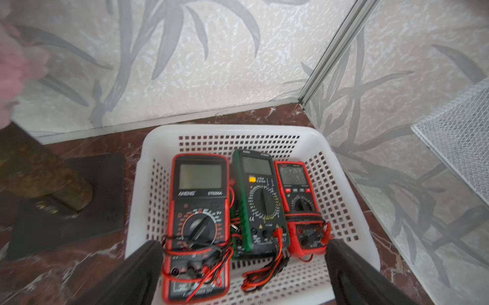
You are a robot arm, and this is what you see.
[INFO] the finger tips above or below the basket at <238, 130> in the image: below
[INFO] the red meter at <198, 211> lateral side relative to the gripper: left
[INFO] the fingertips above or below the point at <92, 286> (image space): above
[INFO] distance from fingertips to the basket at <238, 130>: 24 cm
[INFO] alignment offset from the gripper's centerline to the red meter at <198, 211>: 6 cm to the left, 9 cm down
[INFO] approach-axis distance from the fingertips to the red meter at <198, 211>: 12 cm
